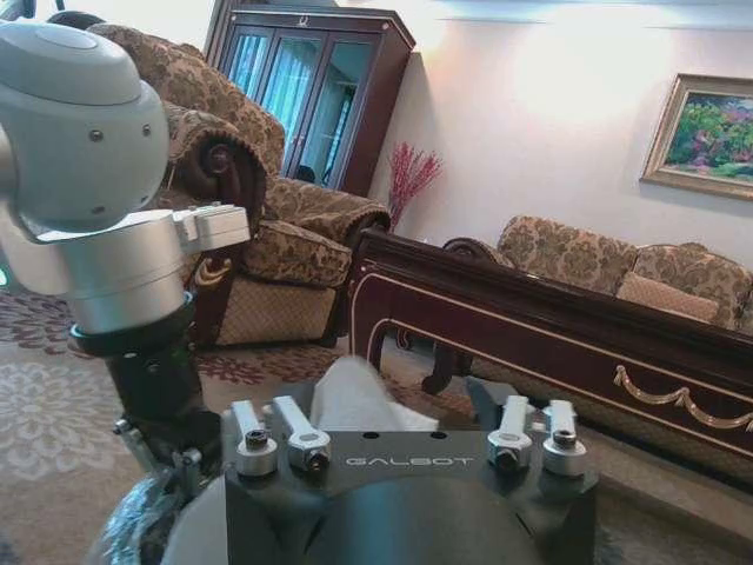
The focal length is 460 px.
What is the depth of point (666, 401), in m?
0.868
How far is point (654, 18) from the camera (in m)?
2.823
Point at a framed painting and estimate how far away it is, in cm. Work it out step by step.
Position in the image: (705, 132)
Opposite edges: (696, 190), (715, 77)
Size in the image = sqrt((715 - 696)**2 + (190 - 77)**2) = 115 px
Physical size ~ 66.5 cm
Depth = focal length * physical size / size in the image = 460 * 66.5 / 115 = 266.0 cm
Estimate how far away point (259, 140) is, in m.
2.100
